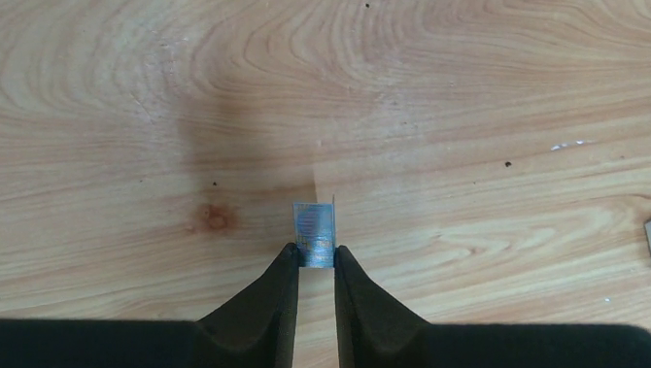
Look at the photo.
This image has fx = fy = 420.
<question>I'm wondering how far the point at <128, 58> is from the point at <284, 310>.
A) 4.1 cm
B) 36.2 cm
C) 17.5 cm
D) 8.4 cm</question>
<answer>D) 8.4 cm</answer>
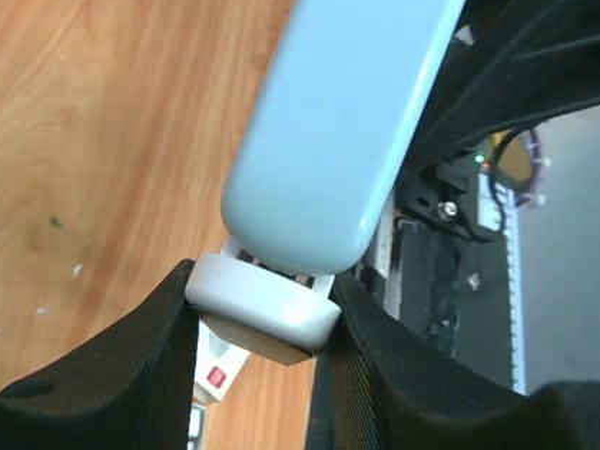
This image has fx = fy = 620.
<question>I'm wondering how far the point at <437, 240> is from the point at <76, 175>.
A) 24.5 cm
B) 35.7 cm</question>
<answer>A) 24.5 cm</answer>
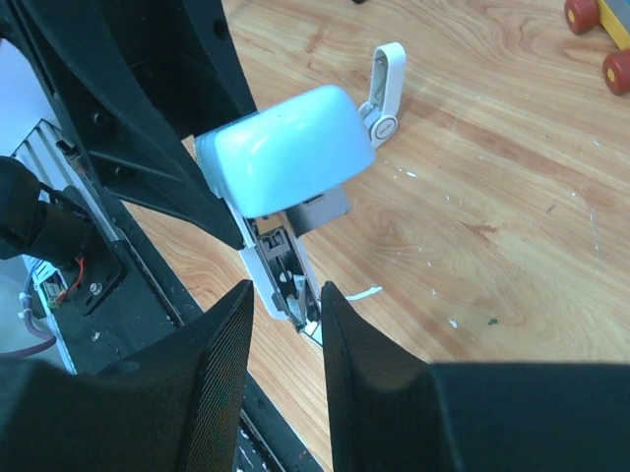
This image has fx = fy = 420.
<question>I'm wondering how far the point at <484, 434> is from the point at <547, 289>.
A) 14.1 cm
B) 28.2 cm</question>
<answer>B) 28.2 cm</answer>
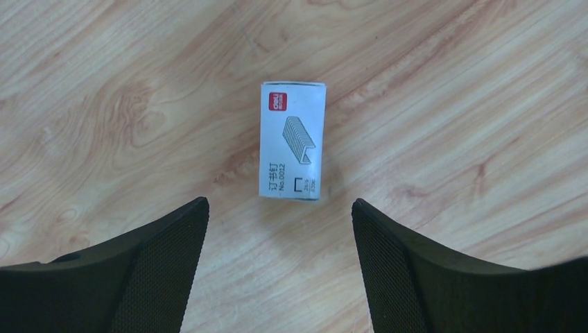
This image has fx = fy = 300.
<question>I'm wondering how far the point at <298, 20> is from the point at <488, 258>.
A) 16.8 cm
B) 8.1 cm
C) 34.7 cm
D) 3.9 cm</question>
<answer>A) 16.8 cm</answer>
